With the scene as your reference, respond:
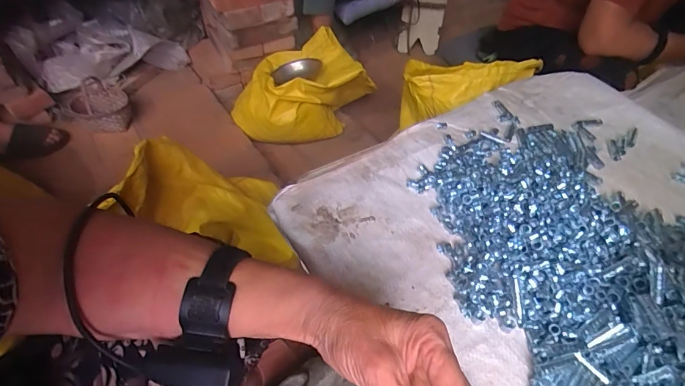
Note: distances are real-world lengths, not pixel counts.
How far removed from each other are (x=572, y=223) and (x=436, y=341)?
0.898 ft

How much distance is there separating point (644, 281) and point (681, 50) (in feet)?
2.523

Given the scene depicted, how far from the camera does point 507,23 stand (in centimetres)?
111.9

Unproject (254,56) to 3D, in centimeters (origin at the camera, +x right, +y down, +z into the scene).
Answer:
(-31.2, -48.3, 135.4)

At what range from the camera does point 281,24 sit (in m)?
1.286

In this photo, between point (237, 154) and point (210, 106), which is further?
point (210, 106)

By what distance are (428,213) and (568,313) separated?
0.177m

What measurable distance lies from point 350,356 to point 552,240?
0.942ft

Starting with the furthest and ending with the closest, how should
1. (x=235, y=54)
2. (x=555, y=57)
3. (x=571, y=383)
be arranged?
(x=235, y=54)
(x=555, y=57)
(x=571, y=383)

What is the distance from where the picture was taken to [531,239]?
421 mm

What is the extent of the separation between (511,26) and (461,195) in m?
0.868

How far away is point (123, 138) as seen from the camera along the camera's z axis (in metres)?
1.225

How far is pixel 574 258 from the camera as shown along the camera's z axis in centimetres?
40.8

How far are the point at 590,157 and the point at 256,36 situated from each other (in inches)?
43.40

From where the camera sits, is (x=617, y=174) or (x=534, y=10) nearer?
(x=617, y=174)

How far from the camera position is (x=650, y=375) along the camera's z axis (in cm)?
33.2

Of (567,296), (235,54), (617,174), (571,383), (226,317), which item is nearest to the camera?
(226,317)

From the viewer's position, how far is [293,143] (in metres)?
1.296

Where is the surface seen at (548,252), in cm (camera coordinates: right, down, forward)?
(22.2, 6.4, 41.3)

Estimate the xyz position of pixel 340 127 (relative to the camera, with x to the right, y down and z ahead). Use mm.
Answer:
(-7, -230, 1341)

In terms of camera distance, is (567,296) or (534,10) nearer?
(567,296)

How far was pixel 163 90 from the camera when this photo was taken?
4.541 ft

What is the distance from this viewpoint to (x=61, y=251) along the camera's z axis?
28.3 cm
